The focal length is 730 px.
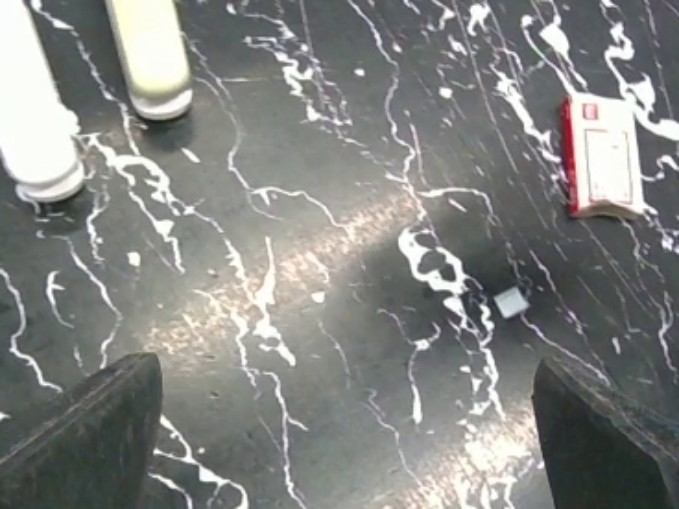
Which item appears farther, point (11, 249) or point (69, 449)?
point (11, 249)

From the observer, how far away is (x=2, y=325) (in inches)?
13.01

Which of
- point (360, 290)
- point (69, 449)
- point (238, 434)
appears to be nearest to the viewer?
point (69, 449)

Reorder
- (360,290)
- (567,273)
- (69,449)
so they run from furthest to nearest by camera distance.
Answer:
(567,273) > (360,290) > (69,449)

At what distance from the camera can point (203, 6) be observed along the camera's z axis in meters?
0.388

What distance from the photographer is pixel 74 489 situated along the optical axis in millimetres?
104

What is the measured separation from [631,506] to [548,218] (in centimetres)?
31.2

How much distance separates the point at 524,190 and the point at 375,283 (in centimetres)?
10.1

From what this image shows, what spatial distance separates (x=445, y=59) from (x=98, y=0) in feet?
0.612

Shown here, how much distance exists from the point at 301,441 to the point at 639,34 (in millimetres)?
313

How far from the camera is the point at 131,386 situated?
0.430ft

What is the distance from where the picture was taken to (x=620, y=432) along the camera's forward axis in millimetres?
102

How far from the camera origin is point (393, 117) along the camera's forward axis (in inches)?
15.46

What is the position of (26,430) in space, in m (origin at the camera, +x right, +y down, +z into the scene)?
(-0.043, 0.024, 0.099)

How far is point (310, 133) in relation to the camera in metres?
0.381

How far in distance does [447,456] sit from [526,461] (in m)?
0.042

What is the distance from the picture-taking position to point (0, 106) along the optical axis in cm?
31.3

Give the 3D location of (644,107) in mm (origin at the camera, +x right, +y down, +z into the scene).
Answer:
(180, -86, 425)

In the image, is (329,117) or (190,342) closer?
(190,342)

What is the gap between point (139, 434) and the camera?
0.136 m

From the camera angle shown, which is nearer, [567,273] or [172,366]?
[172,366]

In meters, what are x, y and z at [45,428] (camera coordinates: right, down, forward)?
(-0.041, 0.024, 0.100)

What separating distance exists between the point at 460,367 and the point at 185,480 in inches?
5.69
